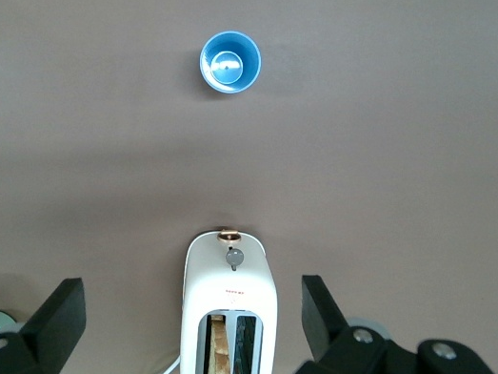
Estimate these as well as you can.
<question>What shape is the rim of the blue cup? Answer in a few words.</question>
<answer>Round, like a circle</answer>
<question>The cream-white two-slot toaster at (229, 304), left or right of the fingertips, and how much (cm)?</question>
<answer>3.0 centimetres to the right</answer>
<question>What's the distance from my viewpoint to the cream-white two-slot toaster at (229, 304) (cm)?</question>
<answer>49.0 centimetres</answer>
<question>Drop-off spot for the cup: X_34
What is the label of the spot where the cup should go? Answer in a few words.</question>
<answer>X_34</answer>
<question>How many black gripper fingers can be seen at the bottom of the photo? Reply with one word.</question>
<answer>Two</answer>
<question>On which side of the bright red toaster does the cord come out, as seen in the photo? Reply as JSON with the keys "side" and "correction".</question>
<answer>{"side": "left", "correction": "The toaster is white, not bright red."}</answer>
